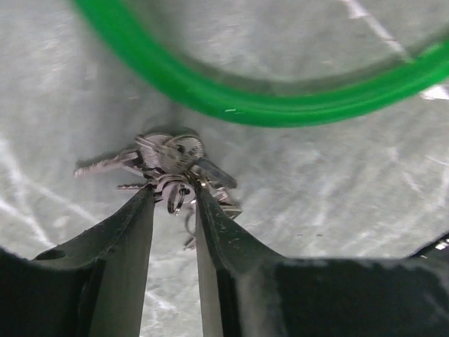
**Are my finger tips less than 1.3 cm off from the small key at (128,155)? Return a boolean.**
false

